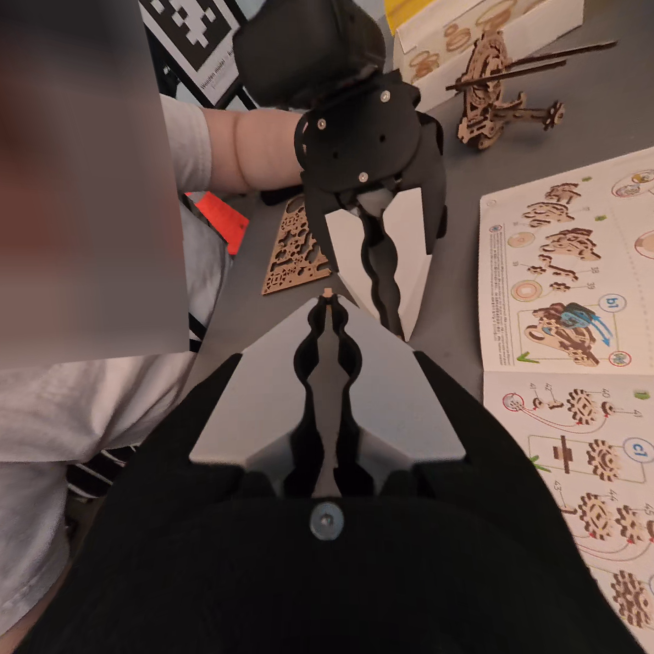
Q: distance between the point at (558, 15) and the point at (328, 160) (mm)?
Approximately 276 mm
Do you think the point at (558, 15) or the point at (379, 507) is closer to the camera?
The point at (379, 507)
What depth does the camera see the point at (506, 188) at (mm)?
Approximately 222 mm
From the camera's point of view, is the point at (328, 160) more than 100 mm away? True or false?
True
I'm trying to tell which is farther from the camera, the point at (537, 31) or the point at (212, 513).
The point at (537, 31)
